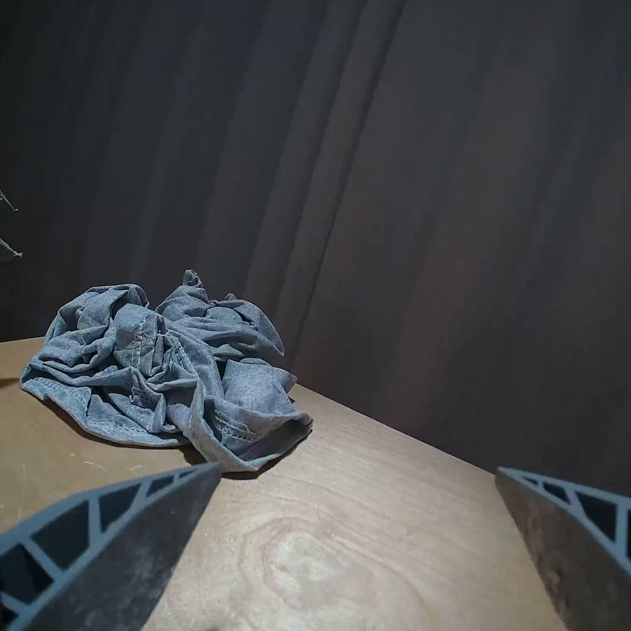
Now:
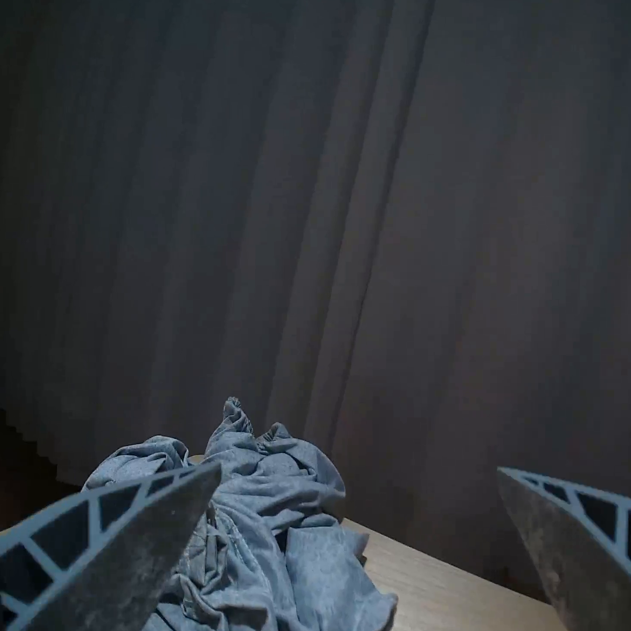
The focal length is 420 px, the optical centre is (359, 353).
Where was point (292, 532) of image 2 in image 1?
[231, 363]
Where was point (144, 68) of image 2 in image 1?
out of view
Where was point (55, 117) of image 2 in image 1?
[44, 40]
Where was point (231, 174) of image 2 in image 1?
[212, 99]
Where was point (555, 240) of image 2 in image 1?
[512, 183]
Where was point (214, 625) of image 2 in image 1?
[154, 407]
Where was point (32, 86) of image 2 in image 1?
[25, 11]
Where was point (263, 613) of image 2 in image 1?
[193, 389]
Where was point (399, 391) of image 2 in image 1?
[358, 317]
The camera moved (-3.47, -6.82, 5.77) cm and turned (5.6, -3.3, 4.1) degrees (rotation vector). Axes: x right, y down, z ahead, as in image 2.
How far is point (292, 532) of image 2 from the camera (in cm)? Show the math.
Same point in image 1: (231, 363)
Lens distortion: small
Without the rotation = (231, 363) rotated by (-5.6, 3.3, -4.1) degrees = (259, 412)
Parallax in y = 412 - 532 = -120 px
Pixels from centre = 412 - 353 = 59 px
Depth = (focal length * move down - pixels from centre * move ahead) / parallax = (420 * (-6.82) - 59 * 5.77) / (-120) = (-2864.4 - 340.43) / (-120) = -3204.83 / (-120) = 26.7 cm
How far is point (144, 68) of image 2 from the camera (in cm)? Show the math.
Same point in image 1: out of view, so can't triangulate
Depth by eye ~ 111.8 cm
